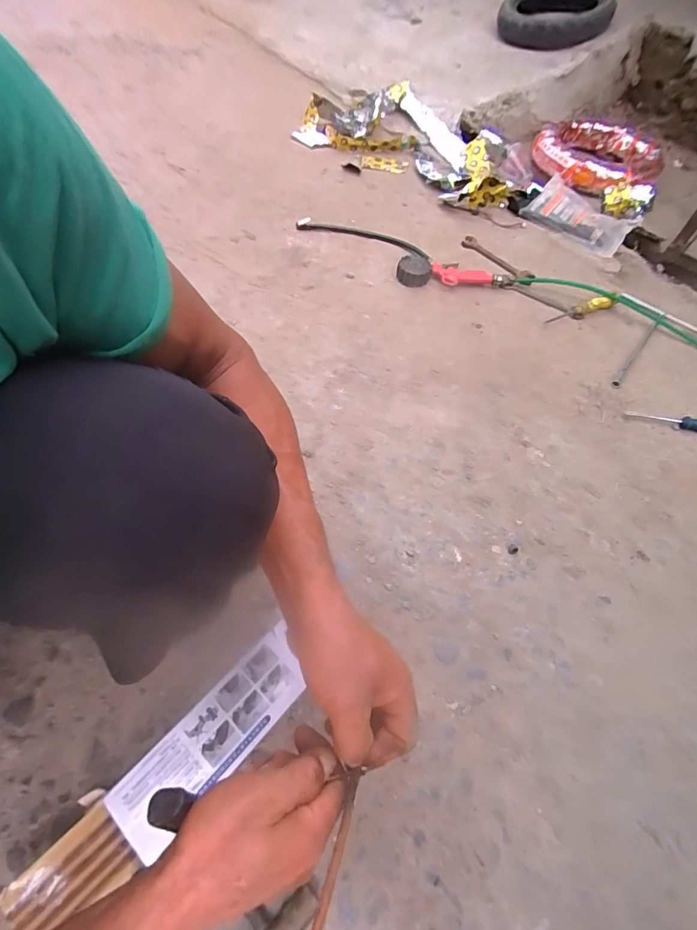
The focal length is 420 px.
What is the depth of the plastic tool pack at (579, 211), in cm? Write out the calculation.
Edge pixels: (537, 196), (620, 246)
Real span parallel to the image plane ≈ 24.6 cm
Span in pixels = √((620 − 537)² + (246 − 196)²) = 97 px
Distance = focal length × real span / span in pixels = 420 × 24.6 / 97 = 106.5 cm
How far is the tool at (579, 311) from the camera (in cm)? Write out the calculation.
Edge pixels: (545, 323), (611, 299)
Real span parallel to the image plane ≈ 15.0 cm
Span in pixels = √((611 − 545)² + (323 − 299)²) = 70 px
Distance = focal length × real span / span in pixels = 420 × 15.0 / 70 = 90.0 cm
